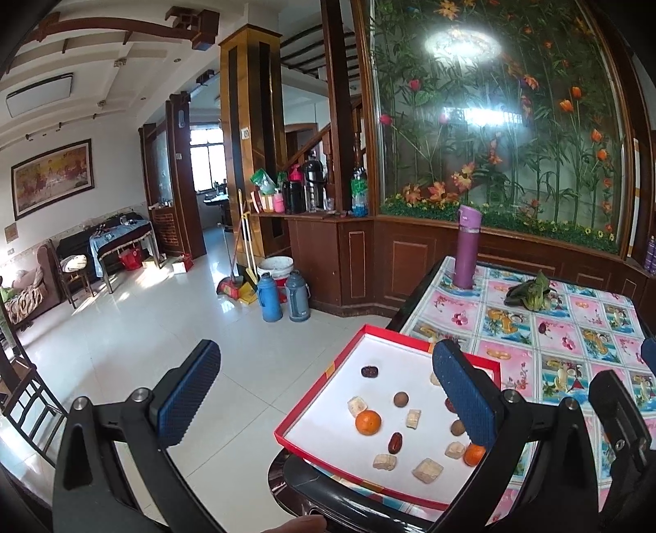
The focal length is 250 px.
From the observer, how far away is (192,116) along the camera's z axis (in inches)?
149.58

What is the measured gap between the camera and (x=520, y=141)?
95.7 cm

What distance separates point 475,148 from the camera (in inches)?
44.25

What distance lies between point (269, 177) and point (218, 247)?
2.068m

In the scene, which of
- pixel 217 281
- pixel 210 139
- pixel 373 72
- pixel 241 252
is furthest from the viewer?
pixel 210 139

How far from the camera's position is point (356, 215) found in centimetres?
158.9

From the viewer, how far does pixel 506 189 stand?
3.687 ft

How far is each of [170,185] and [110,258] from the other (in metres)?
1.451

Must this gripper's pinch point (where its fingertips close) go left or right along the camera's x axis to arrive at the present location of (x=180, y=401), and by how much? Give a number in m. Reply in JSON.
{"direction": "left", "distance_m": 0.050}

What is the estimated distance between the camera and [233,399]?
3.780 feet

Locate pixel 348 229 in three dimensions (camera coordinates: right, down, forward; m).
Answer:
(0.145, -0.260, 1.587)

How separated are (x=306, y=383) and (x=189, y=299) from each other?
1573mm

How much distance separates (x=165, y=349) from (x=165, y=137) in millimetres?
3306

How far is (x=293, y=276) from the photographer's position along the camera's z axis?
1.735m

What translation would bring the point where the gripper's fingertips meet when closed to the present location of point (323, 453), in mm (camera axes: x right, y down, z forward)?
(-2, 188, 118)

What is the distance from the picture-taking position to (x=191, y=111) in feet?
11.984

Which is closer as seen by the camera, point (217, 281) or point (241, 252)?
point (241, 252)

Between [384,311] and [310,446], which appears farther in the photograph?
[384,311]

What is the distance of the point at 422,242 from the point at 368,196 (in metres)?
0.451

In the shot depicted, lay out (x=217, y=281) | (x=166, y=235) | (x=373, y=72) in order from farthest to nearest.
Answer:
(x=166, y=235) > (x=217, y=281) > (x=373, y=72)

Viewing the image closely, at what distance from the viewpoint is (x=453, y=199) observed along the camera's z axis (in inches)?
51.72

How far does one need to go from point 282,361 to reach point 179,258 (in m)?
2.485

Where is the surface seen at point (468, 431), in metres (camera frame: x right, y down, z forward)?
(0.051, 0.058, 0.066)

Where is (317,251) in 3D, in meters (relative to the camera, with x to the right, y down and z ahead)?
(-0.054, -0.129, 1.725)

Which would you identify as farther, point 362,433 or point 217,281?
point 217,281

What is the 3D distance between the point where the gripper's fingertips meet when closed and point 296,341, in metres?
1.547

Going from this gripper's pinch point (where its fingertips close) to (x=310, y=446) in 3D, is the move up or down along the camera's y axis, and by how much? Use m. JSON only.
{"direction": "down", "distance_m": 0.184}
